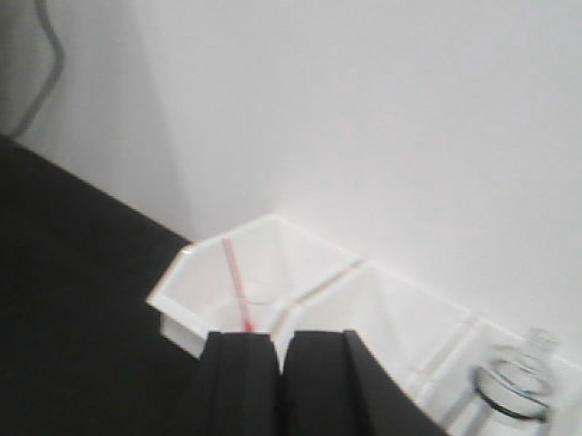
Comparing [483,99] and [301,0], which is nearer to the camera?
[483,99]

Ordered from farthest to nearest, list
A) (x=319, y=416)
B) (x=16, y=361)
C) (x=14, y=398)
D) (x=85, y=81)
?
(x=85, y=81), (x=16, y=361), (x=14, y=398), (x=319, y=416)

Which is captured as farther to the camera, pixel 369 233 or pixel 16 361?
pixel 369 233

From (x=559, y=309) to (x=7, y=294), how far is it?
26.26 inches

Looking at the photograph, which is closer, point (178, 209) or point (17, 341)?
point (17, 341)

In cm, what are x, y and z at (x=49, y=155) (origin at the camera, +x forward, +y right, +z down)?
(113.0, -46.3, -11.9)

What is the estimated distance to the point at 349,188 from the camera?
2.573 ft

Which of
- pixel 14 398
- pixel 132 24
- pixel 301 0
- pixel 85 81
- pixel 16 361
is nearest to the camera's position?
pixel 14 398

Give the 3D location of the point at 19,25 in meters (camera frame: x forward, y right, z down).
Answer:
(1.087, -0.499, -0.355)

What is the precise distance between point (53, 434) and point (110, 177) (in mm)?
561

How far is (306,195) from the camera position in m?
0.825

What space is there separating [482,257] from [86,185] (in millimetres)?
718

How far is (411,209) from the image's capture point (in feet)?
2.437

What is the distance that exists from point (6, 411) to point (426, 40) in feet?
1.965

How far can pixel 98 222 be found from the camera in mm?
969

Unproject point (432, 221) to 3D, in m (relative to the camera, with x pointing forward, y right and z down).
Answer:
(0.732, 0.174, 0.005)

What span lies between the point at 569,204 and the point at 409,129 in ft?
0.645

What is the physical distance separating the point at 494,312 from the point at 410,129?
0.795 feet

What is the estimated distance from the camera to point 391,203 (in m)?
0.756

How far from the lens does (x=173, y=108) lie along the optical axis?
3.035 feet

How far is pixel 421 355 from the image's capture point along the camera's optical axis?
758 millimetres

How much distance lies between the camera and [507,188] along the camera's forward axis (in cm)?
67.4

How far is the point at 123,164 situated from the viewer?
102.0cm
